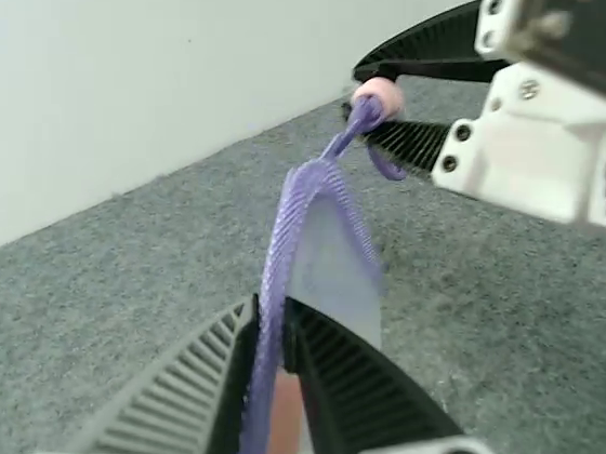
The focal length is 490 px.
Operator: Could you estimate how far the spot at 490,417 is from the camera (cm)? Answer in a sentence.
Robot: Measured from the camera, the spot at 490,417 is 28.7 centimeters away.
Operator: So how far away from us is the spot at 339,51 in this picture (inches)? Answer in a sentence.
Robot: The spot at 339,51 has a depth from the camera of 22.8 inches.
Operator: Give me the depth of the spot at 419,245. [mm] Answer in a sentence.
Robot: The camera sees the spot at 419,245 at a depth of 382 millimeters.
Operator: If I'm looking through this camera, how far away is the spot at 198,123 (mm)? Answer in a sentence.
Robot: Relative to the camera, the spot at 198,123 sits at a depth of 507 millimeters.
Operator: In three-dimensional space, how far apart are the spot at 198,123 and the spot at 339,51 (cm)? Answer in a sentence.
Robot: In the real scene, the spot at 198,123 and the spot at 339,51 are separated by 19.3 centimeters, point to point.
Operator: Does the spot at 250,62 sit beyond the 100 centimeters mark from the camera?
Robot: No.
